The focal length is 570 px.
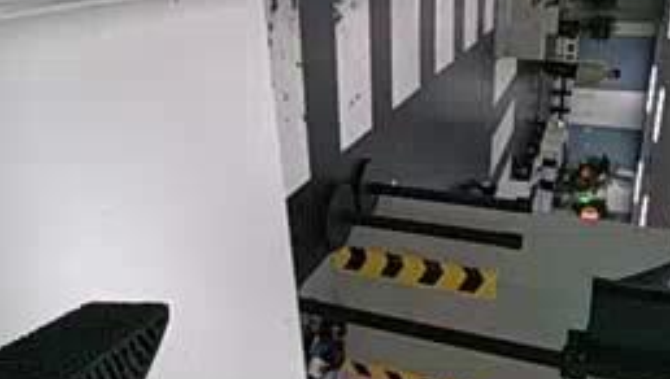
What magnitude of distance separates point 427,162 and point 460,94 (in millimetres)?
1095

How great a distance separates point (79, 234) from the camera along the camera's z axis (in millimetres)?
452

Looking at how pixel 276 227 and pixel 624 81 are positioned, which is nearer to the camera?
pixel 276 227

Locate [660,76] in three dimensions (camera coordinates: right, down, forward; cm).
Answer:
(718.6, -247.4, 1165.2)

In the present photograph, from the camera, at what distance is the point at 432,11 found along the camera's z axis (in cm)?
384.7

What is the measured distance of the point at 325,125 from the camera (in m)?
2.551

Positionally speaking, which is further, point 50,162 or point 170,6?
point 170,6

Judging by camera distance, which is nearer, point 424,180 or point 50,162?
point 50,162

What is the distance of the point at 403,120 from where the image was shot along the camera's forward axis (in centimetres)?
356.5

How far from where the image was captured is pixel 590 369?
1.587 meters

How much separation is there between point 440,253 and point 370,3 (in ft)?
4.294

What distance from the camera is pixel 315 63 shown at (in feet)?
7.804

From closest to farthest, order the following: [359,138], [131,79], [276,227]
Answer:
[131,79]
[276,227]
[359,138]

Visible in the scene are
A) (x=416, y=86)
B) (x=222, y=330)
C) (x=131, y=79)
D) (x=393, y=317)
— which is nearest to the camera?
(x=131, y=79)

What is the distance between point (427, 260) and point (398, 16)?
147.7 centimetres

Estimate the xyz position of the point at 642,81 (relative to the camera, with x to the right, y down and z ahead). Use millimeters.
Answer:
(7791, -2711, 13437)

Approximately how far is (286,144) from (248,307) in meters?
1.612

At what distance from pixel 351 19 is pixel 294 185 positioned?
87.7 cm

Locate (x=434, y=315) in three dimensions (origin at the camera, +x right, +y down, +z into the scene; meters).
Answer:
(0.479, 0.592, 2.693)

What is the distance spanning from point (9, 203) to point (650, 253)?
2.887m

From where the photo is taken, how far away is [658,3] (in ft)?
41.608

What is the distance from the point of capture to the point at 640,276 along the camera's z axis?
5.920 feet

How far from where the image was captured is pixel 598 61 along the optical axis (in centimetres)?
1371.0
